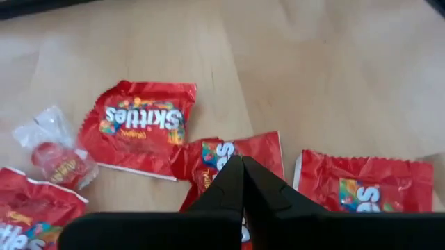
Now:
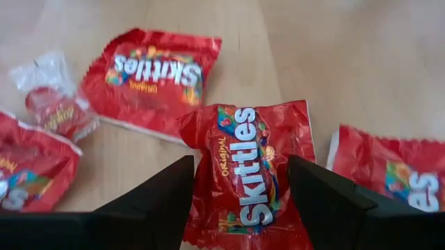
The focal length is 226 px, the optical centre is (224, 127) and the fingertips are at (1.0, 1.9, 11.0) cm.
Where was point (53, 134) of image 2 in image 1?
[60, 186]
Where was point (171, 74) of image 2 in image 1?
[156, 120]
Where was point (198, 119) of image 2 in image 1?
[185, 154]
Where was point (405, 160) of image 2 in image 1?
[354, 176]
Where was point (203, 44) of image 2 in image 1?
[181, 89]
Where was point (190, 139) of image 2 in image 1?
[179, 173]
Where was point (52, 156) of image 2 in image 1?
[61, 206]
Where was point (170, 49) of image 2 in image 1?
[153, 98]
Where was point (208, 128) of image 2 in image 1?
[194, 162]
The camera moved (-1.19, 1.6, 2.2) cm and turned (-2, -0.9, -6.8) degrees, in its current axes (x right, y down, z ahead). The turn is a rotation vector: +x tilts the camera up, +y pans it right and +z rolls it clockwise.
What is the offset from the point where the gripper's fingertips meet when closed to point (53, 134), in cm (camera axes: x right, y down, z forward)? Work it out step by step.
Match in image 1: (60, 186)
Lens distortion: small
Corrected for the turn = (60, 186) rotated by (2, 0.9, 6.8) degrees = (61, 158)
Disparity in y = 158 − 134 = 24 px
Pixels from centre = 158 − 127 = 31 px
Depth = (focal length × move down − pixels from centre × move ahead) ÷ disparity = (226 × 1.6 − 31 × 2.2) ÷ 24 = (361.6 − 68.2) ÷ 24 = 293.4 ÷ 24 = 12.2 cm
Right of the camera ≈ -9.4 cm
Down from the camera ≈ 0.4 cm
From the fingertips = (right, down, depth) − fingertips = (-9.4, 0.4, 12.2) − (1.0, 1.9, 11.0) = (-10.4, -1.5, 1.2) cm
Between the fingers? no
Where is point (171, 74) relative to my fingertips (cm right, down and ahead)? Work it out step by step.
Match in image 1: (156, 120)
Lens distortion: small
Corrected for the turn = (156, 120) rotated by (2, 0.9, 6.8) degrees = (161, 104)
Disparity in y = 104 − 74 = 30 px
Pixels from centre = 104 − 127 = -23 px
Depth = (focal length × move down − pixels from centre × move ahead) ÷ disparity = (226 × 1.6 − (-23) × 2.2) ÷ 30 = (361.6 − (-50.6)) ÷ 30 = 412.2 ÷ 30 = 13.7 cm
Right of the camera = (x − centre x) × depth ÷ focal length = (171 − 224) × 13.7 ÷ 226 = -3.2 cm
Down from the camera = (y − centre y) × depth ÷ focal length = (74 − 127) × 13.7 ÷ 226 = -3.2 cm
From the fingertips = (right, down, depth) − fingertips = (-3.2, -3.2, 13.7) − (1.0, 1.9, 11.0) = (-4.2, -5.1, 2.7) cm
Between the fingers? no
